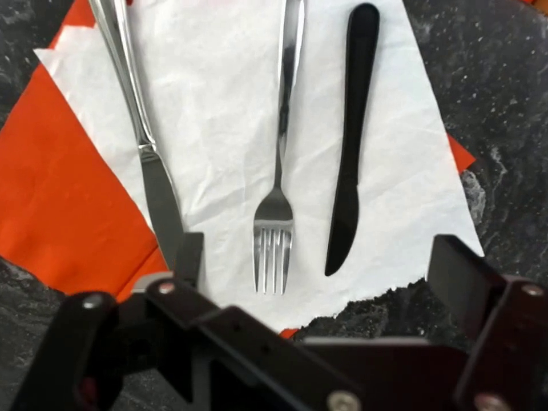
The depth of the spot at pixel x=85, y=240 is 27.9cm.
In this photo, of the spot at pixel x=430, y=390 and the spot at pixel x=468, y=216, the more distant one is the spot at pixel x=468, y=216.
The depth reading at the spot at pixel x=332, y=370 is 7.8cm.
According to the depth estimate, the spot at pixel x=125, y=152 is 25.7cm from the camera.
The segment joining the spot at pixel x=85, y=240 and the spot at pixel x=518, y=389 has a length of 26.6cm.
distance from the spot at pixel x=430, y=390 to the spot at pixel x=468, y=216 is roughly 22.3cm
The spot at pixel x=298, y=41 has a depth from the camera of 23.8cm.
